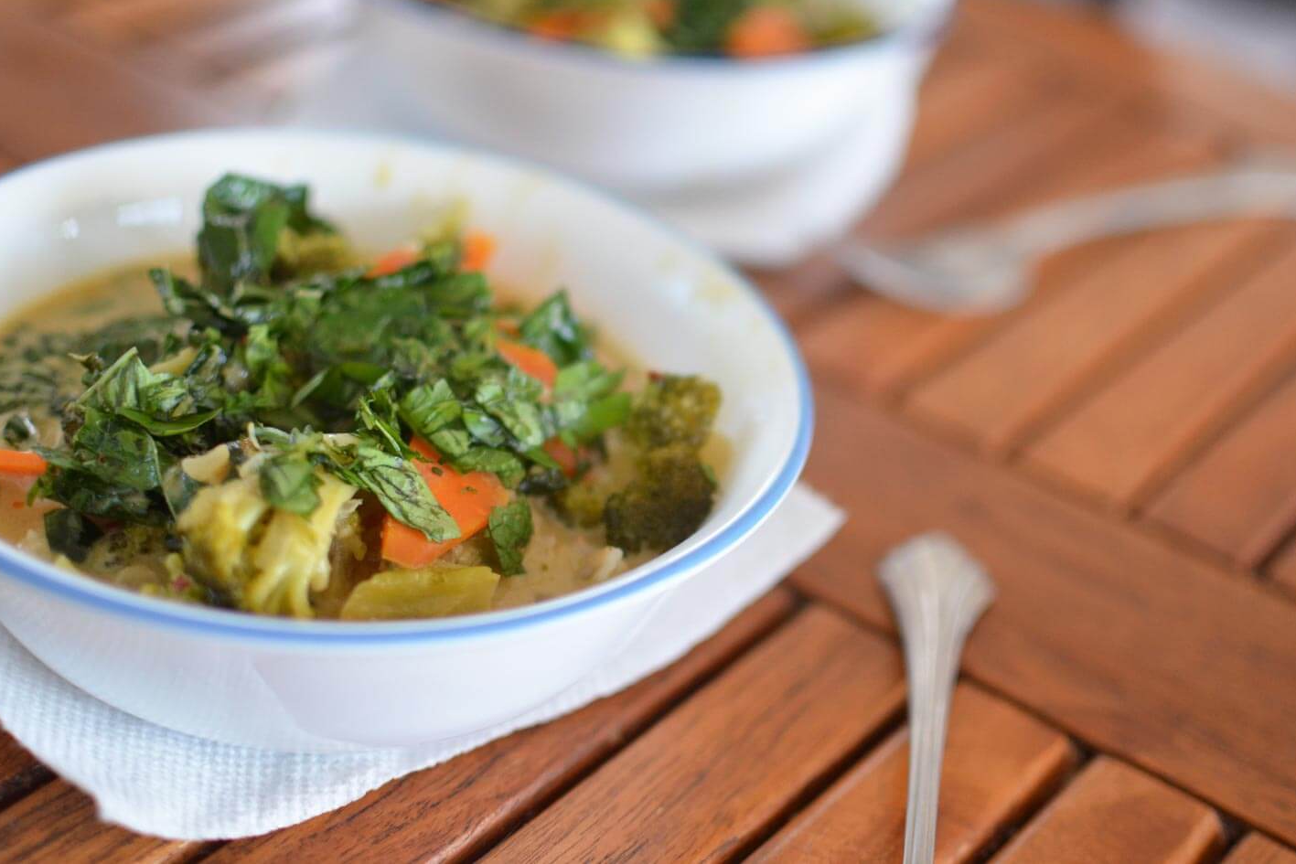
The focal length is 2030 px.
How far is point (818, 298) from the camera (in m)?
0.52
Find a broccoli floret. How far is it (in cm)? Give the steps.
Pixel: (262, 545)
Opposite edges: (185, 540), (329, 548)
Size in pixels = sqrt((329 - 185)^2 + (548 - 540)^2) = 144 px
Physical size ≈ 2.3 cm
Depth = focal length * physical size / size in pixels = 2030 * 2.3 / 144 = 32.4 cm
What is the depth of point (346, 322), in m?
0.39
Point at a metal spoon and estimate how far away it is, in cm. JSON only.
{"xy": [1067, 225], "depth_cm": 57.0}
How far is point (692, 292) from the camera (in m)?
0.42
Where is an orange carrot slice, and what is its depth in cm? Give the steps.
Pixel: (453, 500)
Opposite edges: (388, 560), (480, 472)
Size in pixels = sqrt((480 - 388)^2 + (560 - 472)^2) = 127 px
Physical size ≈ 2.3 cm
Depth = focal length * physical size / size in pixels = 2030 * 2.3 / 127 = 36.8 cm
